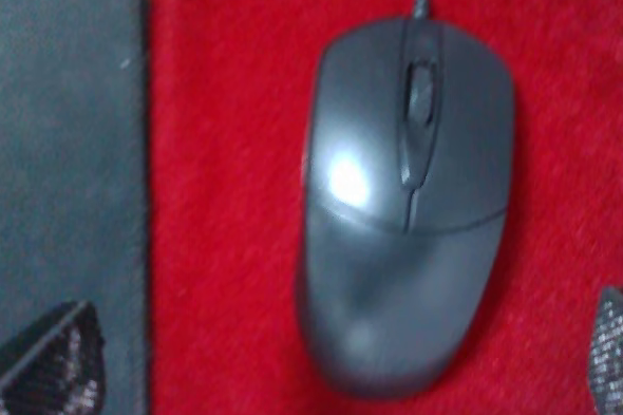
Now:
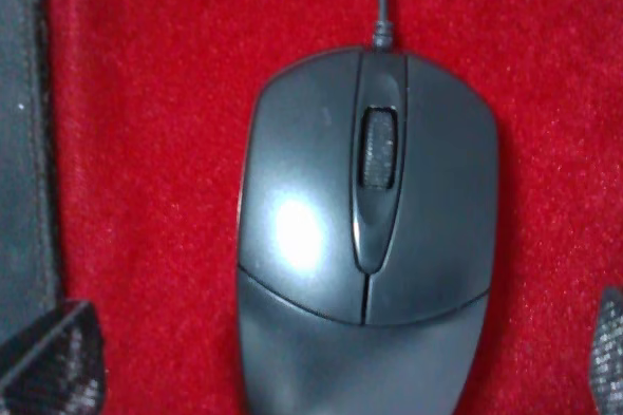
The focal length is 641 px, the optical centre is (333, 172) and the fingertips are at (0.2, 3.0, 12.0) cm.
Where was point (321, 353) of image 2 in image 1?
[370, 261]
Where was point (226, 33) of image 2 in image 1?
[294, 6]
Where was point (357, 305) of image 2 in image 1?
[402, 216]
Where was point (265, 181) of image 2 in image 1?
[329, 120]
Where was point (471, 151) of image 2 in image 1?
[493, 98]
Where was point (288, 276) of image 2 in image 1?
[347, 194]
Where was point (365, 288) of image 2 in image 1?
[409, 202]
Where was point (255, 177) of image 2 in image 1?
[321, 118]
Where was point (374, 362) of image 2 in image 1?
[412, 270]
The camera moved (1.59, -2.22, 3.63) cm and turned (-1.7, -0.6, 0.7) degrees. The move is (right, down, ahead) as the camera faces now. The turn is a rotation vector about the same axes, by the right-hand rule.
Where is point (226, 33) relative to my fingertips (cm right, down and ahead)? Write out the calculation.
In image 1: (294, 6)
Lens distortion: small
Corrected for the turn = (294, 6) rotated by (1.7, 0.6, -0.7) degrees = (298, -14)
Shift in x = 298 − 226 = 72 px
Pixels from centre = 298 − 333 = -35 px
Depth = (focal length × move right − pixels from centre × move ahead) / shift = (641 × 1.59 − (-35) × 3.63) / 72 = (1019.19 − (-127.05)) / 72 = 1146.24 / 72 = 15.9 cm
Right of the camera = (x − centre x) × depth / focal length = (226 − 333) × 15.9 / 641 = -2.7 cm
Down from the camera = (y − centre y) × depth / focal length = (33 − 172) × 15.9 / 641 = -3.4 cm
From the fingertips = (right, down, depth) − fingertips = (-2.7, -3.4, 15.9) − (0.2, 3.0, 12.0) = (-2.9, -6.4, 3.9) cm
Would the fingertips close on that exact spot? no
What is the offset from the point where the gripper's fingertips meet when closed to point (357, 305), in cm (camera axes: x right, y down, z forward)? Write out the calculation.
In image 1: (402, 216)
Lens distortion: small
Corrected for the turn = (402, 216) rotated by (1.7, 0.6, -0.7) degrees = (409, 196)
Shift in y = 196 − 305 = -109 px
Pixels from centre = 196 − 172 = 24 px
Depth = (focal length × move down − pixels from centre × move ahead) / shift = (641 × (-2.22) − 24 × 3.63) / (-109) = (-1423.02 − 87.12) / (-109) = -1510.14 / (-109) = 13.9 cm
Right of the camera = (x − centre x) × depth / focal length = (357 − 333) × 13.9 / 641 = 0.5 cm
Down from the camera = (y − centre y) × depth / focal length = (305 − 172) × 13.9 / 641 = 2.9 cm
From the fingertips = (right, down, depth) − fingertips = (0.5, 2.9, 13.9) − (0.2, 3.0, 12.0) = (0.3, -0.1, 1.9) cm
Would the fingertips close on that exact spot? no
